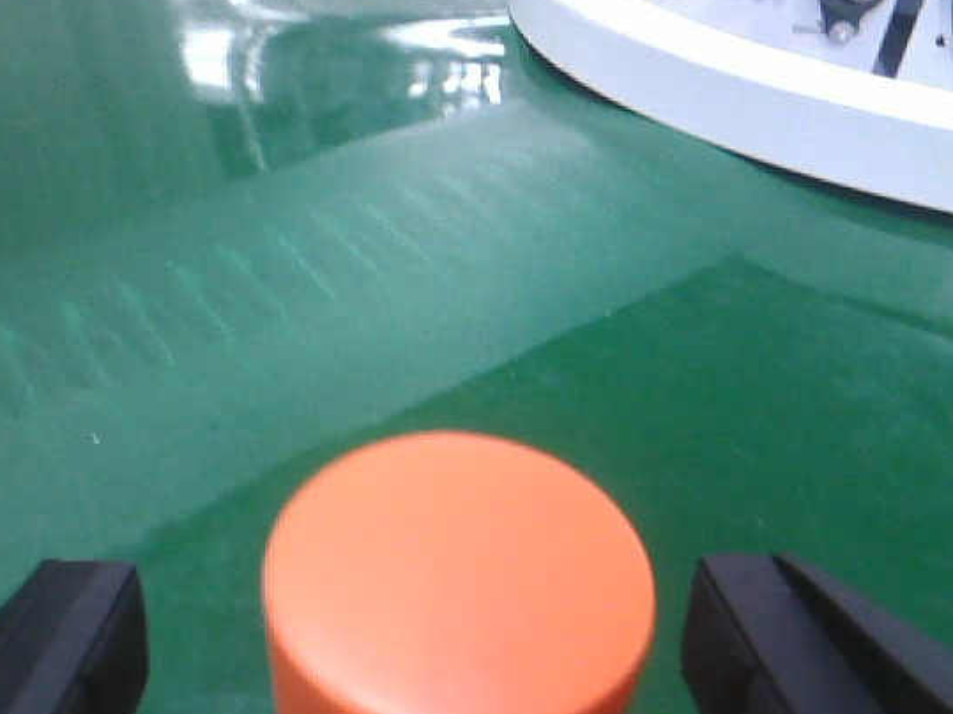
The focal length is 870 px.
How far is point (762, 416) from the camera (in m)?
0.25
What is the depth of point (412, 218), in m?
0.33
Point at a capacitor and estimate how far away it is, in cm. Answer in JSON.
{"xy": [458, 601], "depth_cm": 9.4}
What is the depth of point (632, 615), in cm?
9.5
